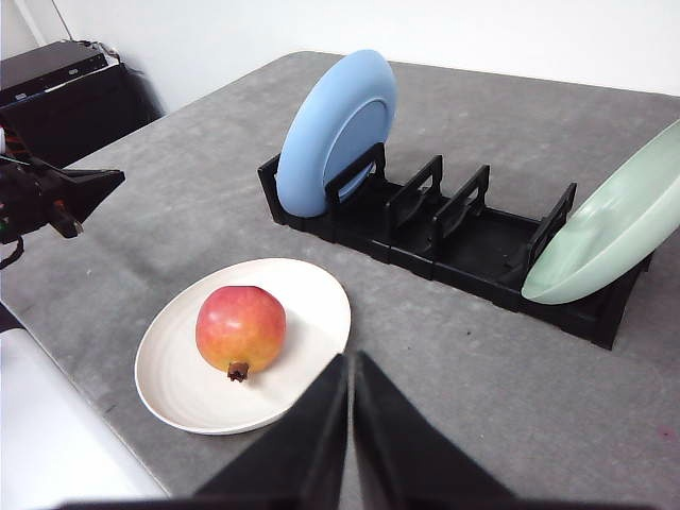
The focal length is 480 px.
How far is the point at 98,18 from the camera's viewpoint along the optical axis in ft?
5.394

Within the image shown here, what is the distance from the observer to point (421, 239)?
1.708 feet

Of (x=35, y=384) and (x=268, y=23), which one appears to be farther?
(x=268, y=23)

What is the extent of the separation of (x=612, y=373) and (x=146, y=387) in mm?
387

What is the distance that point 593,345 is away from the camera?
1.318ft

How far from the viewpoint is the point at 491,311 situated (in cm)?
44.6

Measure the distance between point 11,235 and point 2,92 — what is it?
126.0cm

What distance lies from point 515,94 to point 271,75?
0.510 metres

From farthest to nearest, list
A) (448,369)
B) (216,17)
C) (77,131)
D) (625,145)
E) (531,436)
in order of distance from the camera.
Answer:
(77,131) > (216,17) > (625,145) > (448,369) > (531,436)

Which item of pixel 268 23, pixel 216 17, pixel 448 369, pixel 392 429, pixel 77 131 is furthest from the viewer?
pixel 77 131

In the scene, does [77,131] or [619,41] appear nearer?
[619,41]

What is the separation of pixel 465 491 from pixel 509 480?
30.8 centimetres

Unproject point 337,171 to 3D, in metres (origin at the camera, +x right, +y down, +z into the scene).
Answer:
(-0.013, -0.089, 0.522)

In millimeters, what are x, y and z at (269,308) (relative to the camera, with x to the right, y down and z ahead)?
(-70, 48, 419)

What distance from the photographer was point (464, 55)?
0.852 meters

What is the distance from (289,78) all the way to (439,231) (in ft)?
2.170

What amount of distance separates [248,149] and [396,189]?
305 millimetres

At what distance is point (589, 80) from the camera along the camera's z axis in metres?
0.741

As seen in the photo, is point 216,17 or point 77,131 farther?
point 77,131

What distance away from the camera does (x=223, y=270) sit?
52.0 cm

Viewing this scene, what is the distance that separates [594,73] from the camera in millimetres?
730

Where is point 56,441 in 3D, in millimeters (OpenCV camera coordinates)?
(-254, 163, 418)

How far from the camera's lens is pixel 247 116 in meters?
0.879
